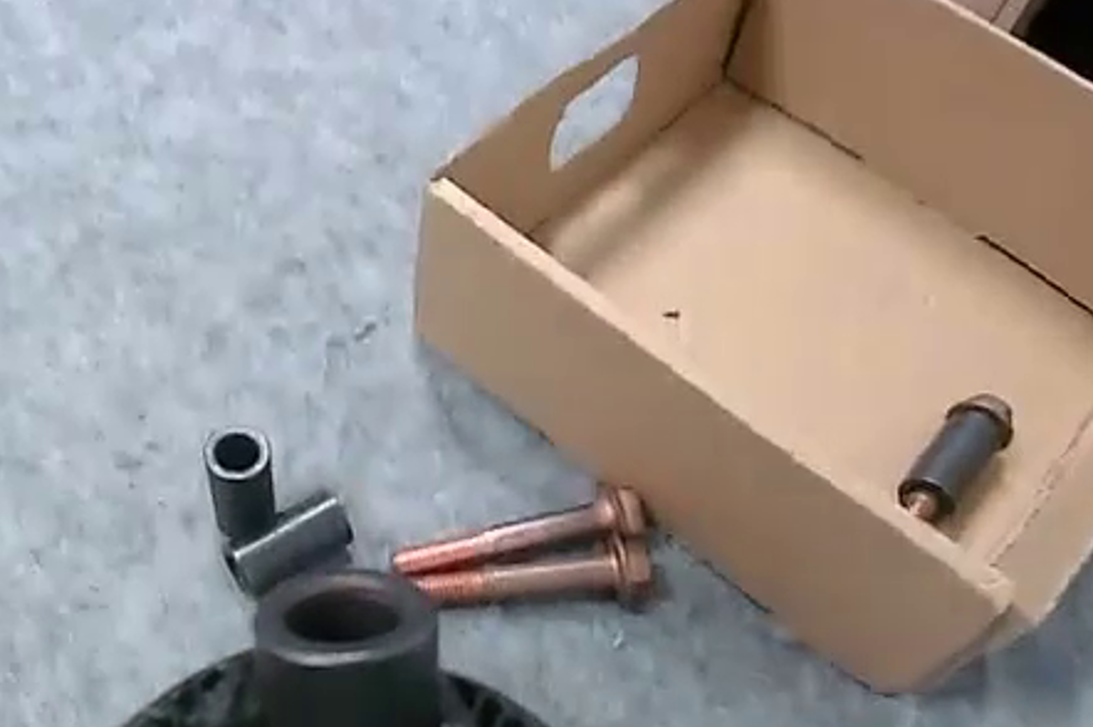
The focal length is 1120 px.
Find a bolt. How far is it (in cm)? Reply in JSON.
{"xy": [614, 510], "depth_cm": 31.4}
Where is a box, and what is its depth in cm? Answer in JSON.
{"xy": [856, 213], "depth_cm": 38.5}
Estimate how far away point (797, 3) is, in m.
0.377
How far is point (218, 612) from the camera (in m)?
0.303
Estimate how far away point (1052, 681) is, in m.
0.313
